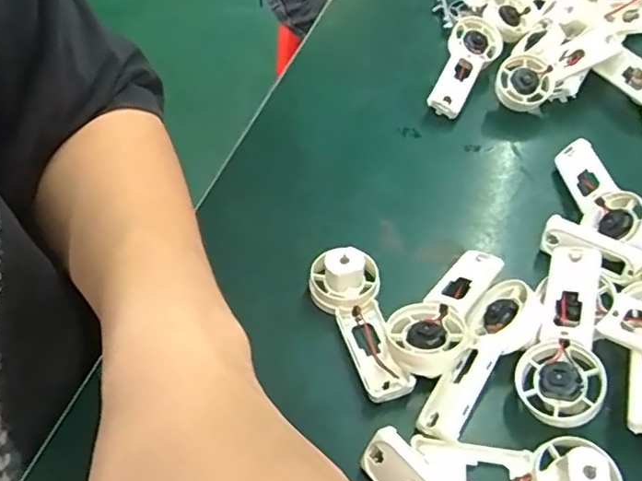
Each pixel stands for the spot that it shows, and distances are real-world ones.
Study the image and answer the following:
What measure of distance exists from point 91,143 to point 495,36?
1.077 ft

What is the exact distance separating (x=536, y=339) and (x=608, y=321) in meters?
0.035

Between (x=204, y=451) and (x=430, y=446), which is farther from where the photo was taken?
(x=430, y=446)

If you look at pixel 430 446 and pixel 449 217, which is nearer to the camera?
pixel 430 446

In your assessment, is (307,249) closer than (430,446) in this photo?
No

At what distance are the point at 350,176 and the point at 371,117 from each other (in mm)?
76

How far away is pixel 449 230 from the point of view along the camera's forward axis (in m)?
0.375

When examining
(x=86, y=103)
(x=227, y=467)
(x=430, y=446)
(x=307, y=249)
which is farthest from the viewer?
(x=307, y=249)

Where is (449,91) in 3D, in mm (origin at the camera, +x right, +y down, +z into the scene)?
(94, -108, 435)

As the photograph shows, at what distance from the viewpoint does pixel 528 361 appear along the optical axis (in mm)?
295

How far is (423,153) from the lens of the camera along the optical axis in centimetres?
42.0

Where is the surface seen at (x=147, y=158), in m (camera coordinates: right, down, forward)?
(-0.092, -0.043, 0.315)

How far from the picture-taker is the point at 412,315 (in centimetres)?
31.2

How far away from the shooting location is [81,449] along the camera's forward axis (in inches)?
12.42

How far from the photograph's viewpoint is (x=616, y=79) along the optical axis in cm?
43.9

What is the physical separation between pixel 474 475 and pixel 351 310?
0.341ft

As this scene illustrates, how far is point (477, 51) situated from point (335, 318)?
10.42 inches

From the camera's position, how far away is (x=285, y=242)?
378 mm

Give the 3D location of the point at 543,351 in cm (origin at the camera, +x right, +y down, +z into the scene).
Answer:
(11.1, 5.5, 29.3)

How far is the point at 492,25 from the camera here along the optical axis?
0.480m

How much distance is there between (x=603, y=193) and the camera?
0.357 meters

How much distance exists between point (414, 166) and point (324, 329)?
0.143m

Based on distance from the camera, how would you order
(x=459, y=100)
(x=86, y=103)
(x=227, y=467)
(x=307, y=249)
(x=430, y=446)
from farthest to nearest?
(x=459, y=100) > (x=307, y=249) > (x=86, y=103) > (x=430, y=446) > (x=227, y=467)
